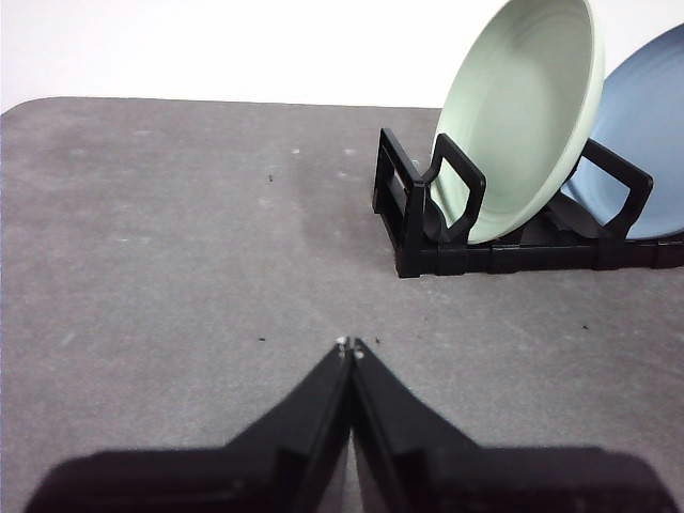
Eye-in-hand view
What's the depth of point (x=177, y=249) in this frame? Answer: about 383 millimetres
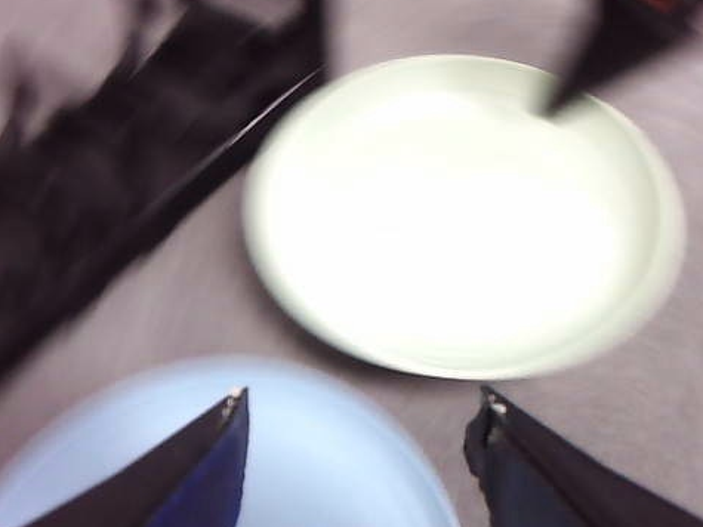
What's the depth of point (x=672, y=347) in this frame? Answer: about 339 millimetres
